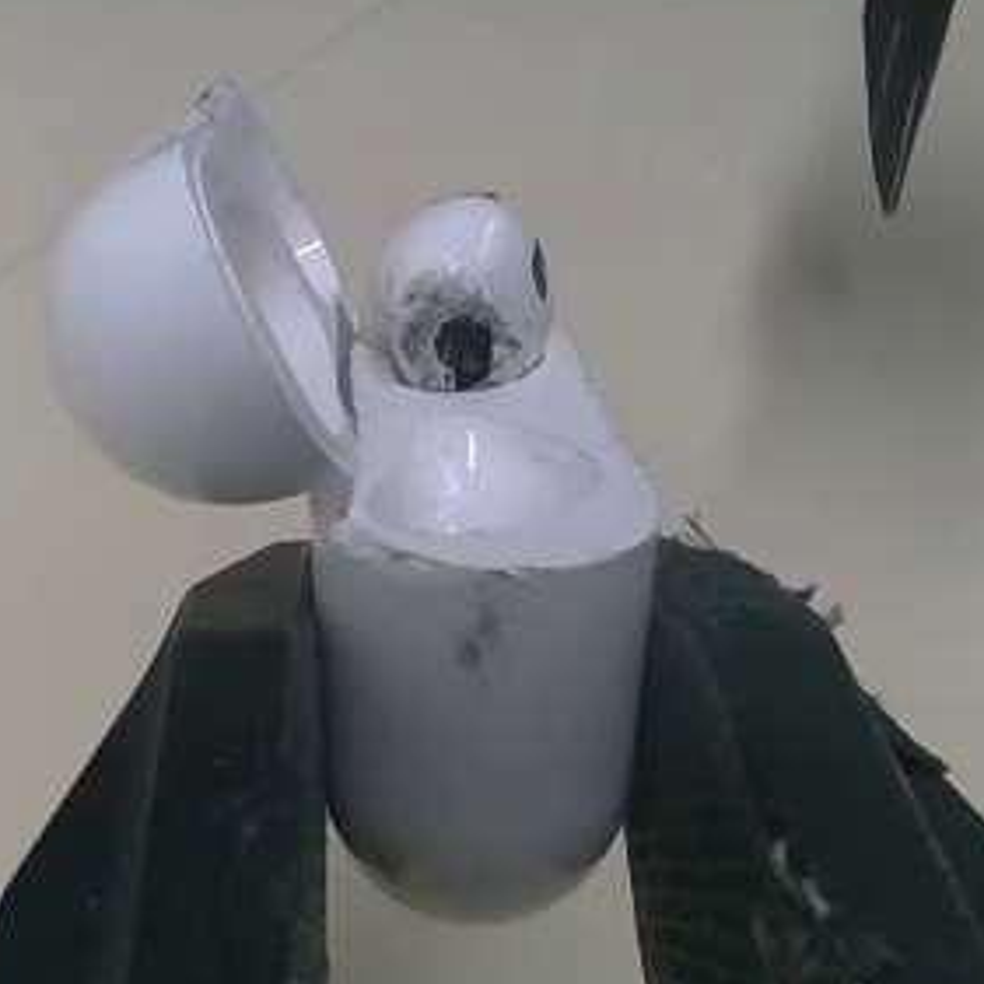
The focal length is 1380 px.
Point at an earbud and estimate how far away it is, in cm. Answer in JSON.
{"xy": [460, 320], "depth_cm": 7.9}
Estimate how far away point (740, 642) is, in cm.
7.4
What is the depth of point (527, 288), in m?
0.080
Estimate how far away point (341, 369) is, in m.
0.081
